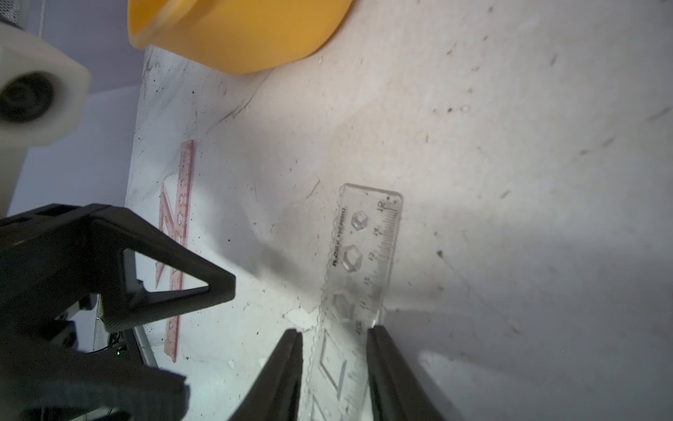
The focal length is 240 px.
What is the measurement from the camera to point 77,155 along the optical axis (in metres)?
0.46

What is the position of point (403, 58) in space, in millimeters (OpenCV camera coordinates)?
(30, -57, 98)

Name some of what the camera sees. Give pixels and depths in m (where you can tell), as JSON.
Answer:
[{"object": "clear straight ruler", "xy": [367, 247]}, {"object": "yellow storage box", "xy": [236, 32], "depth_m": 0.109}, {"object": "pink ruler", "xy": [182, 203], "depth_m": 0.251}]

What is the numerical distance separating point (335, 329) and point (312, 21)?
13.5 cm

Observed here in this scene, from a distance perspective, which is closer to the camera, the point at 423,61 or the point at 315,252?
the point at 423,61

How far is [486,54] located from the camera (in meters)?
0.08

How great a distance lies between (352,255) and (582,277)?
0.07 metres

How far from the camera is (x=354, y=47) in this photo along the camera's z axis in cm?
11.5

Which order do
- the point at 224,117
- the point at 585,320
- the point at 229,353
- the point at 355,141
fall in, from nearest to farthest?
the point at 585,320 → the point at 355,141 → the point at 229,353 → the point at 224,117

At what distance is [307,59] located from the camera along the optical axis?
0.14 m

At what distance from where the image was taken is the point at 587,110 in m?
0.06

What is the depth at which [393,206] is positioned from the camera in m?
0.10

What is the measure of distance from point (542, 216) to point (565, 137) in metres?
0.02

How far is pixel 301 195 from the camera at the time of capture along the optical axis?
133mm

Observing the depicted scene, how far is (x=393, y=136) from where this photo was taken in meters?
0.10

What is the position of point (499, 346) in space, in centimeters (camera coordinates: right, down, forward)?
(5.2, 4.1, 7.3)

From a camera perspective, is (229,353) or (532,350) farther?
(229,353)

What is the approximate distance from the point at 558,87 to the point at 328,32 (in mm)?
96
